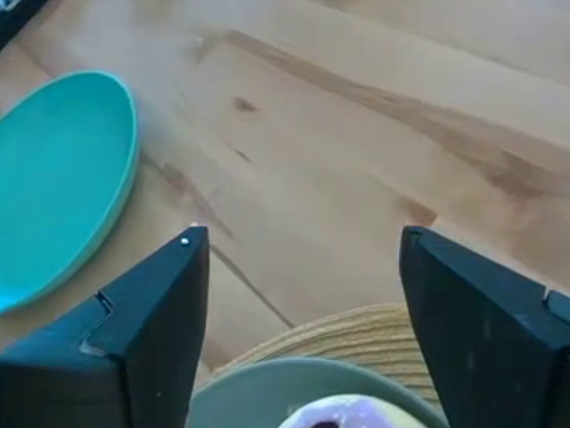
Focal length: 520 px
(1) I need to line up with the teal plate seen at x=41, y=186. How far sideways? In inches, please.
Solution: left 7.3
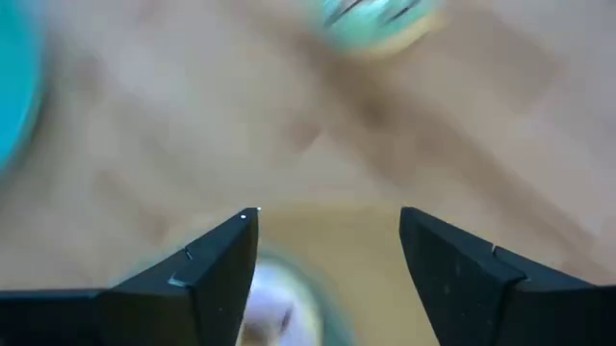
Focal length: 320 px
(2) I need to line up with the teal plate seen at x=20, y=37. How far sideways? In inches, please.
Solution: left 8.6
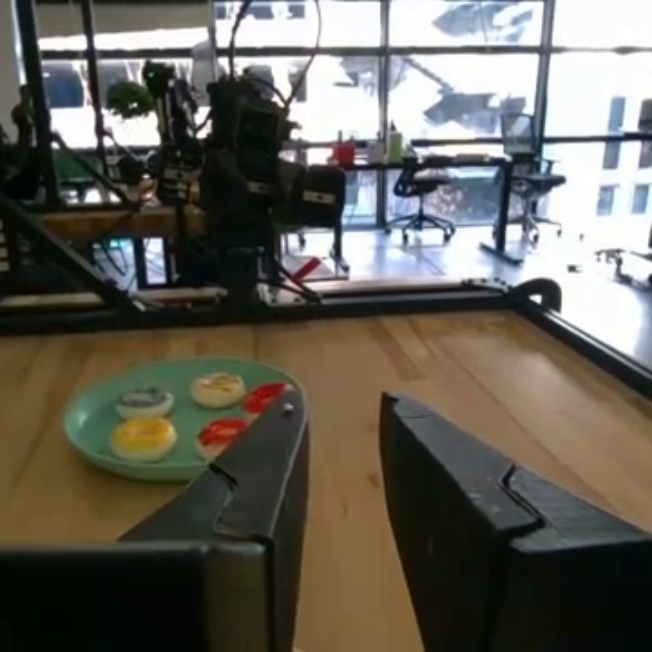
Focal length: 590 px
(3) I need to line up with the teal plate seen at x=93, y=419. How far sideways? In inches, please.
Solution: left 7.2
